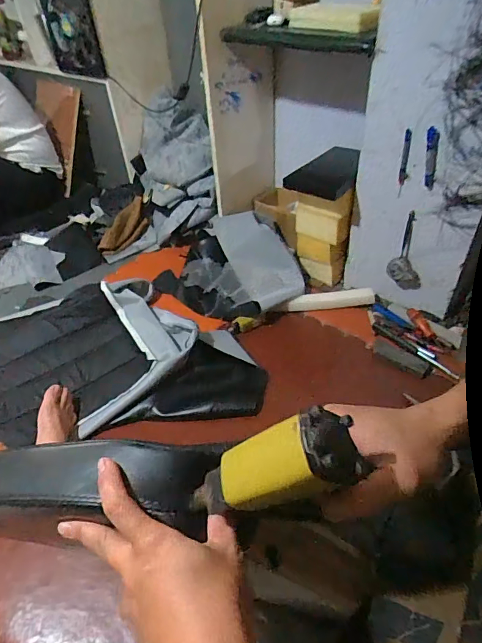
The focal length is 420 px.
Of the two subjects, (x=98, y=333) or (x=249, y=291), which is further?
(x=249, y=291)

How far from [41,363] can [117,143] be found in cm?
99.1

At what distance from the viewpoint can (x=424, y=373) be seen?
105.2 cm

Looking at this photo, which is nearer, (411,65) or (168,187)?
(411,65)

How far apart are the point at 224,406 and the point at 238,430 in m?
0.070

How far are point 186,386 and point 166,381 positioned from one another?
52 millimetres

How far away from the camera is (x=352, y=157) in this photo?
126.9 cm

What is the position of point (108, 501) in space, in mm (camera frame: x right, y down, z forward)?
(-98, 133, 310)

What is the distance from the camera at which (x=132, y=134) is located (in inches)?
63.03

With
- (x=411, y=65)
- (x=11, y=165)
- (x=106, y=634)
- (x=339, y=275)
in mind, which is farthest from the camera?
(x=11, y=165)

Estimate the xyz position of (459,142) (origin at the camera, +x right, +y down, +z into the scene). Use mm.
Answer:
(513, -419, 984)

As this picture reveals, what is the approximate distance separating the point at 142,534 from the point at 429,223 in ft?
3.560

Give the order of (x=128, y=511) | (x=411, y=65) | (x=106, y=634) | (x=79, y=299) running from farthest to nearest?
(x=79, y=299)
(x=411, y=65)
(x=106, y=634)
(x=128, y=511)

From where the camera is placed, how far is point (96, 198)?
168.3 cm

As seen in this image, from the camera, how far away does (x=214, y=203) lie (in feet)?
4.808

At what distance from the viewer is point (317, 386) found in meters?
1.052

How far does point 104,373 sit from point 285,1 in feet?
3.727

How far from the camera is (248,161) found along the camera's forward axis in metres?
1.452

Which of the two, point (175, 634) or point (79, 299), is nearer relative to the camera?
point (175, 634)

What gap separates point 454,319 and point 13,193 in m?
1.575

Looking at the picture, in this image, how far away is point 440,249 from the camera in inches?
44.77

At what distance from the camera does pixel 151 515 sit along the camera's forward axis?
12.17 inches

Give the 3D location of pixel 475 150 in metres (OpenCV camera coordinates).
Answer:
(0.546, -0.398, 0.975)
